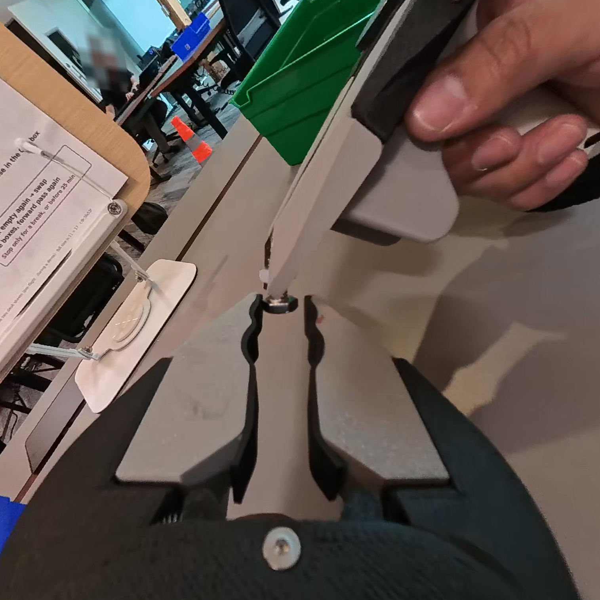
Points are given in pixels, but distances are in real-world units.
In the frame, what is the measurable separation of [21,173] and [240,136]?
42.6 centimetres

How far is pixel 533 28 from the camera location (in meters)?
0.102

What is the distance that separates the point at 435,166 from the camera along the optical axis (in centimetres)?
12.1

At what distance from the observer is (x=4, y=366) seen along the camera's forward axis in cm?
28.0

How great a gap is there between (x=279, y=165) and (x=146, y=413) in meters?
0.445

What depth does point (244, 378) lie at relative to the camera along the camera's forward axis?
8.5cm

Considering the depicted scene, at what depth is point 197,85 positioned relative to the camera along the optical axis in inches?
183.42

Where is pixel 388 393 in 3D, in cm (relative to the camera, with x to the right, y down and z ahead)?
(2.3, 2.5, 8.2)

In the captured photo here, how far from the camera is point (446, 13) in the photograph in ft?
0.299

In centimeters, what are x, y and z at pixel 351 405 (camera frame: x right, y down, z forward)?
(1.3, 2.7, 7.8)

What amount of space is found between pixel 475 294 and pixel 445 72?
129mm

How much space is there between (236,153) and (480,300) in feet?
1.765

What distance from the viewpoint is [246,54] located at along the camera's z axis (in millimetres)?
2559

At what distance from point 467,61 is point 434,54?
1.2 centimetres

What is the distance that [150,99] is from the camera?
12.574ft

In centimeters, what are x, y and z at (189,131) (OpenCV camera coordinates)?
(-59.5, -88.6, 175.8)

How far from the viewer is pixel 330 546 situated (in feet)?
0.154

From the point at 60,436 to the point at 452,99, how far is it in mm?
533
